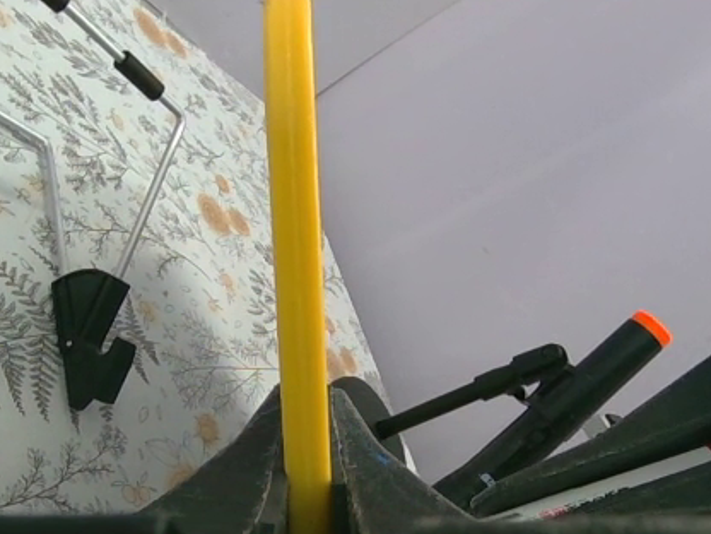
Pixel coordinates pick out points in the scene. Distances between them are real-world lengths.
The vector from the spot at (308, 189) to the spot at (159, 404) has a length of 31 cm.
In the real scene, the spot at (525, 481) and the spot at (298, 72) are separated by 16 cm, point to point.
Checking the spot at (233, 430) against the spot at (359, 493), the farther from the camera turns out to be the spot at (233, 430).
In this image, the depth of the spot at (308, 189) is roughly 9 cm.
